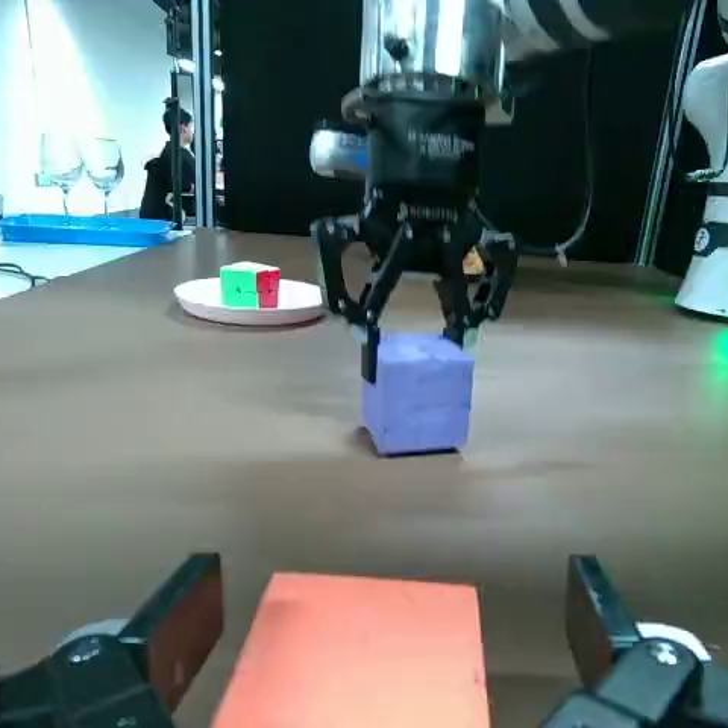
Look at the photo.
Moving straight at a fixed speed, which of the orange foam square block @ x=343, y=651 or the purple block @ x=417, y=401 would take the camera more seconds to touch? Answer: the purple block
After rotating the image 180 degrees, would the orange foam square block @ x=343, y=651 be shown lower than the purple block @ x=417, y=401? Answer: no
